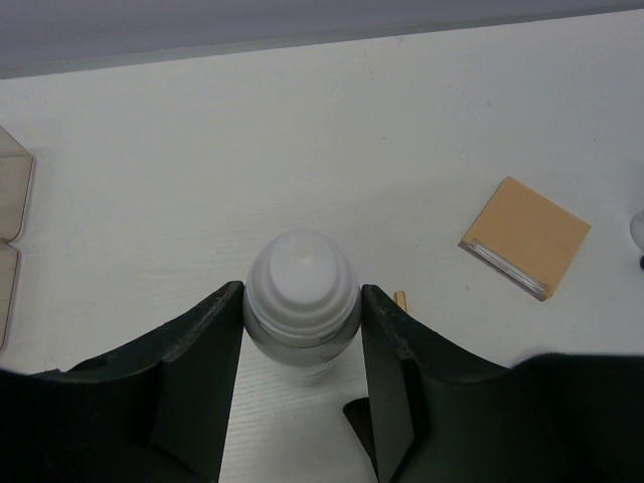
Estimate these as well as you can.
[INFO] the small white-capped bottle distance to camera: 10.7cm
[INFO] the tan square compact width estimate: 6.7cm
[INFO] the tan square compact at (527, 236) / the small white-capped bottle at (303, 293) distance: 22.0cm
